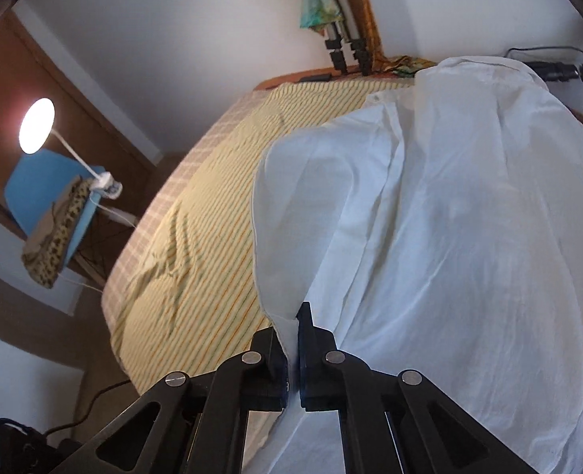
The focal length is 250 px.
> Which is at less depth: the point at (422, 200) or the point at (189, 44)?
the point at (422, 200)
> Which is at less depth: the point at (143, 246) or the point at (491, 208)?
the point at (491, 208)
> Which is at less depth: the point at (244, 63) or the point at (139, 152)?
the point at (244, 63)
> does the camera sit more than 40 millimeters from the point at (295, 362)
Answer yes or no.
yes
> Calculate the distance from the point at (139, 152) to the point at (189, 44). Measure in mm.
1049 millimeters
